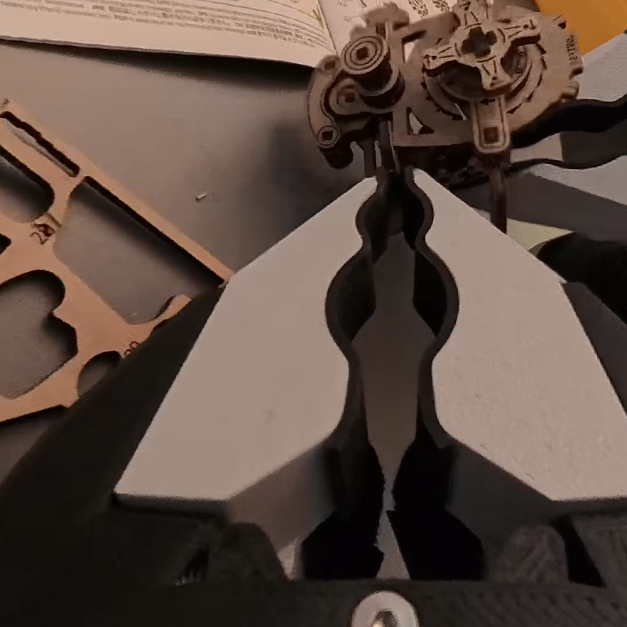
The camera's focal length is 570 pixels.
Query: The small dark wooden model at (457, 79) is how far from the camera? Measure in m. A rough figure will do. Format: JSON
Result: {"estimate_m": 0.13}
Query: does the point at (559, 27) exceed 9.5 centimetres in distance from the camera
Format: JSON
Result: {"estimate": true}
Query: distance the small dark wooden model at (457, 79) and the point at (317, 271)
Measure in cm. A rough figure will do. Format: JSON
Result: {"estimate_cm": 7}
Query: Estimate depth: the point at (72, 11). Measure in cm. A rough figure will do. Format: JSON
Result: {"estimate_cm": 13}
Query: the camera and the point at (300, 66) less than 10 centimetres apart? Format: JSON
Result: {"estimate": false}
